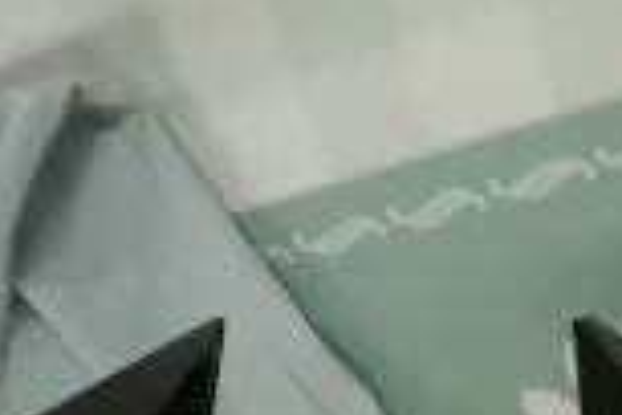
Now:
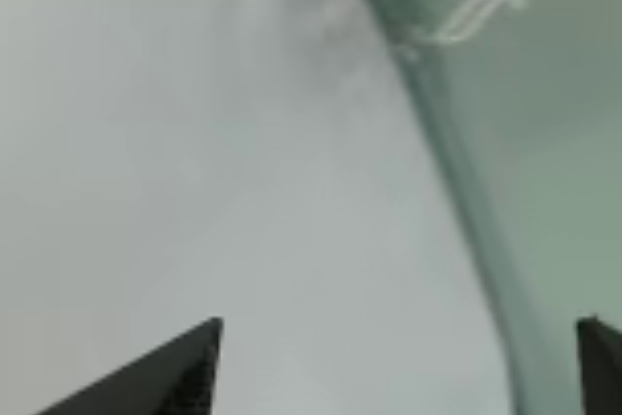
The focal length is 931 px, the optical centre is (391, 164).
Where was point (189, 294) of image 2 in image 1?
out of view
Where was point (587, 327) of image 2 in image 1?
on the gripper
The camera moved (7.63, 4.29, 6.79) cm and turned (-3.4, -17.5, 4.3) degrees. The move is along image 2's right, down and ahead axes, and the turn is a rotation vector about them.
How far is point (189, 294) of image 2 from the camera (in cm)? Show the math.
Match in image 1: out of view, so can't triangulate
Depth by eye ~ 32.7 cm
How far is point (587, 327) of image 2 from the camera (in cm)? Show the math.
Match in image 1: it moves with the camera, so can't triangulate
Depth by eye ~ 19.2 cm
